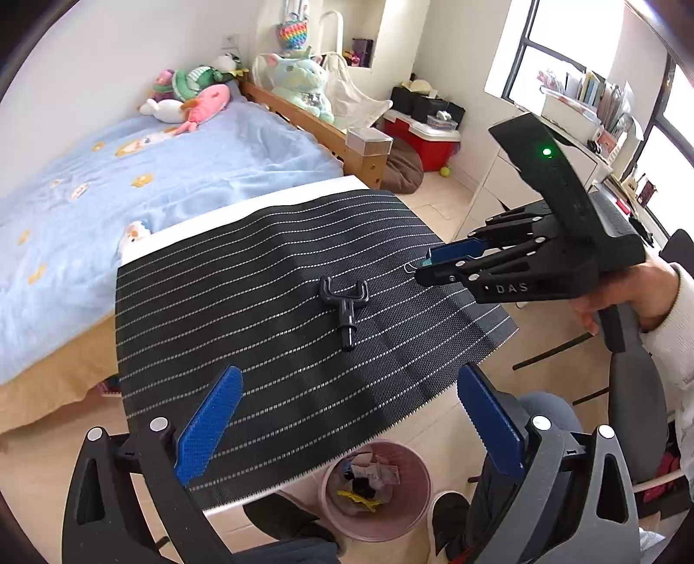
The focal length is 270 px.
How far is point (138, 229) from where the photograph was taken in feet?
1.201

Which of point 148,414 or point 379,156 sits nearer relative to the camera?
point 148,414

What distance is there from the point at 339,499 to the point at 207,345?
1.702ft

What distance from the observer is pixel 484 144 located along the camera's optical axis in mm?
1268

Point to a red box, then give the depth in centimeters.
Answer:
(427, 139), 125.0 centimeters

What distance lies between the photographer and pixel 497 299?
14.4 cm

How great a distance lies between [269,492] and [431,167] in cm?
170.4

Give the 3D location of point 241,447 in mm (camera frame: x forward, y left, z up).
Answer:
(175, 86, -122)

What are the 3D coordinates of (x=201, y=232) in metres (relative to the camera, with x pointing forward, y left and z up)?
(0.305, 0.196, 0.082)

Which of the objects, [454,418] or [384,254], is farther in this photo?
[454,418]

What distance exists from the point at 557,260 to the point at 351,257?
0.751 ft

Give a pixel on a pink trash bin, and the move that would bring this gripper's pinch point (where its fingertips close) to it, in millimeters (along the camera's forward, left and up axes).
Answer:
(374, 485), offset (380, -59, -415)

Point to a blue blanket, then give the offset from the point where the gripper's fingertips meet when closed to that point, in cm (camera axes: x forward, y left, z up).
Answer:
[152,173], offset (38.7, 53.4, 36.1)

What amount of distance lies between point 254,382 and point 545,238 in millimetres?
247

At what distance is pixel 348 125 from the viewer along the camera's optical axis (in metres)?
1.049

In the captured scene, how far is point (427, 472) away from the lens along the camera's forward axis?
405 millimetres

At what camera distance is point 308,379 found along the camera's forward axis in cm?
21.9

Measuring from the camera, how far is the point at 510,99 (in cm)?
112.2

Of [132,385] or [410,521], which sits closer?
[132,385]

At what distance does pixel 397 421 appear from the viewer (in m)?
0.206
